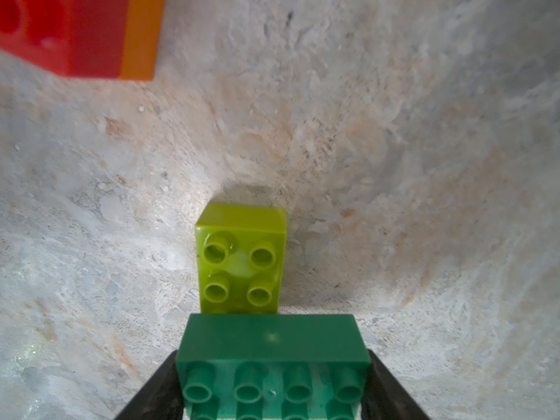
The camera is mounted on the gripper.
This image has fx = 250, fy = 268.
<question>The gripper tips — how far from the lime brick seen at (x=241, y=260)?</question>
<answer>about 1.5 in</answer>
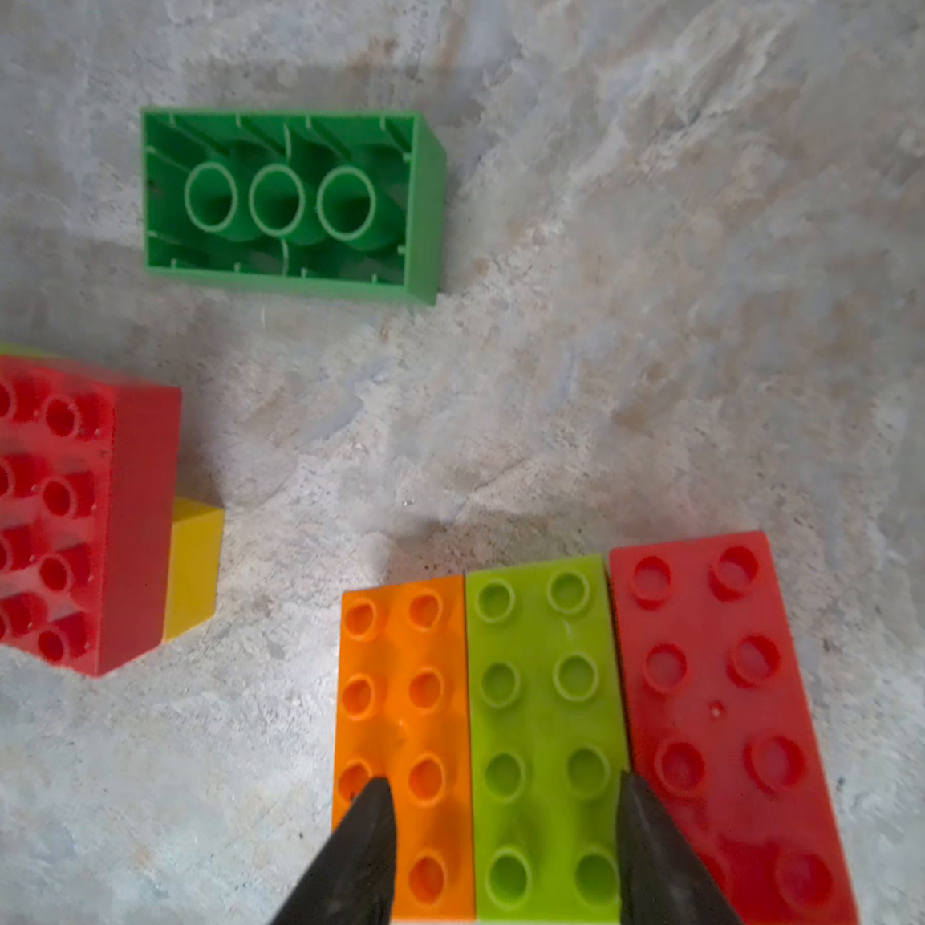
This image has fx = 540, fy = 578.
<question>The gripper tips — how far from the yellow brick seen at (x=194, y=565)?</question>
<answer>about 4.2 in</answer>
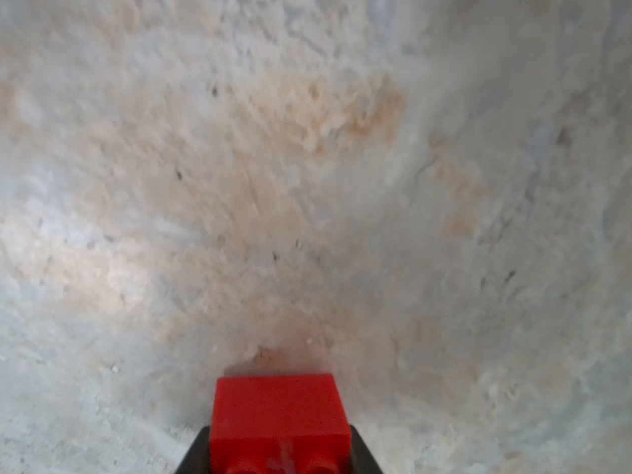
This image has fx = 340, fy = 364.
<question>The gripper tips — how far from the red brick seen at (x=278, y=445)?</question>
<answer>about 0.8 in</answer>
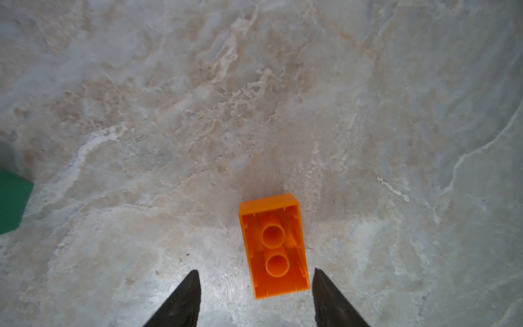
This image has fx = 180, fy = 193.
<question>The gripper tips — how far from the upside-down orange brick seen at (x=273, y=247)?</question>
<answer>about 0.7 in</answer>
